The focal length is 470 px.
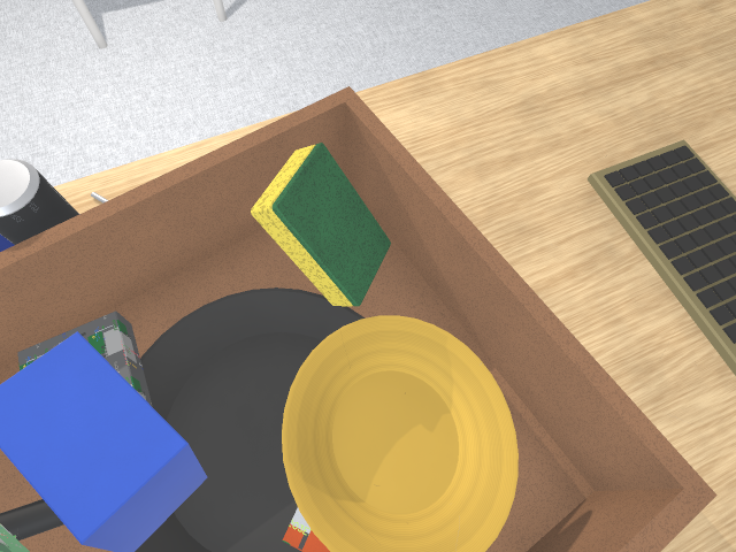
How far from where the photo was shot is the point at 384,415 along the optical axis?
322 mm

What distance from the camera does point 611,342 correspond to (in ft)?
1.467

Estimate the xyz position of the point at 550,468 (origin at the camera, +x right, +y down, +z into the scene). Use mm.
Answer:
(154, 162, 395)

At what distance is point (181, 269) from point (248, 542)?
0.821 ft

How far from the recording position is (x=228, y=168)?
0.388 metres

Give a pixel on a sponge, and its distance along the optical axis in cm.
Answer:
[323,225], 35.5 cm

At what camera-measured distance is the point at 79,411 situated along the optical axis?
239 mm

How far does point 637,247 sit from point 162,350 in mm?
475

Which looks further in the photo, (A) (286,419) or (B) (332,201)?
(B) (332,201)

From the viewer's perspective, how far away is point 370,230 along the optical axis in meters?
0.399

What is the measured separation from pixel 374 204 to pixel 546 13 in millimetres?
1504

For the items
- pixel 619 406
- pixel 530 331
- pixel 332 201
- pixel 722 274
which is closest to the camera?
pixel 619 406

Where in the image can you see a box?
[94, 447]

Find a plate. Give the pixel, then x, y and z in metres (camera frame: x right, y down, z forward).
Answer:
(399, 441), at (0.021, 0.112, 0.318)

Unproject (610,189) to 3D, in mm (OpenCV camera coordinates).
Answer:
(262, -94, 507)

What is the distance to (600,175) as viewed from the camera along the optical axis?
514mm

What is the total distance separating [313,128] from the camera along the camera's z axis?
411mm

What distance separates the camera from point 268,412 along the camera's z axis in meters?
0.404

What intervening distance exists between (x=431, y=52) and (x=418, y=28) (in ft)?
0.389

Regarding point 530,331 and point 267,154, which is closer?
point 530,331
